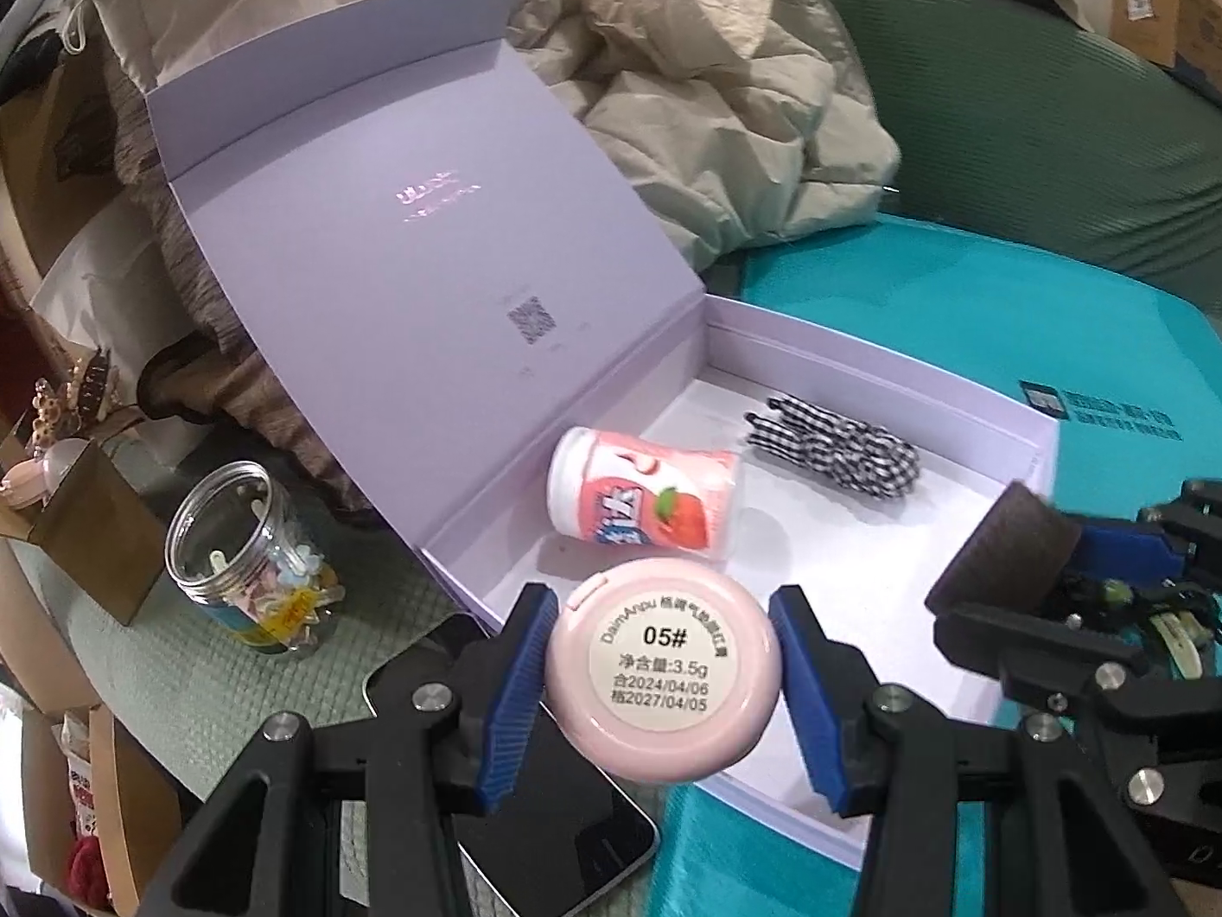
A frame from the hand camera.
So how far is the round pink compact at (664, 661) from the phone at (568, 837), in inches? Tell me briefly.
Estimated: 5.3 inches.
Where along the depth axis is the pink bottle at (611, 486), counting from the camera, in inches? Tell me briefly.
9.0 inches or so.
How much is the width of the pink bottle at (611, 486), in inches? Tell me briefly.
About 1.8 inches.
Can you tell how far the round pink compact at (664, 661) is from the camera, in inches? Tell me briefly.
Depth: 3.9 inches.
